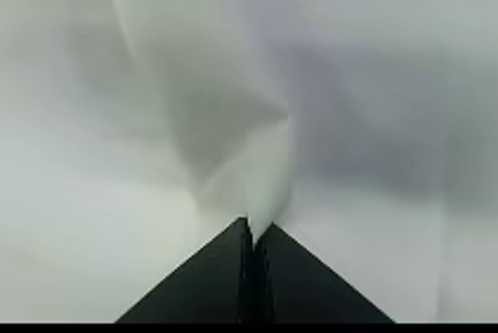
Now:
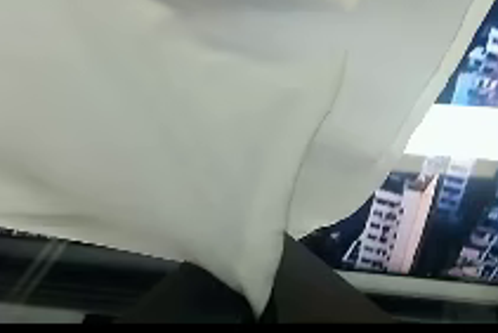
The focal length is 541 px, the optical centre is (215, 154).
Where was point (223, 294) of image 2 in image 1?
on the gripper
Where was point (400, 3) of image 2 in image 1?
out of view
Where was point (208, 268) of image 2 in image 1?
on the gripper
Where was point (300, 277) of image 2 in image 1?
on the gripper
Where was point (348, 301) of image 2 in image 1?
on the gripper
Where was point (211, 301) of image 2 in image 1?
on the gripper
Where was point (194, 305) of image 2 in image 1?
on the gripper
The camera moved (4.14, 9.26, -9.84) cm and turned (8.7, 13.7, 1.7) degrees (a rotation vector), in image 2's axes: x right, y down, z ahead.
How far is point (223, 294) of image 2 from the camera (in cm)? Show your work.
Match in image 1: it moves with the camera, so can't triangulate
Estimated depth ≈ 11.6 cm
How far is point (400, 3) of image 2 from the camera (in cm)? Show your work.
Match in image 1: out of view, so can't triangulate
Estimated depth ≈ 25.8 cm
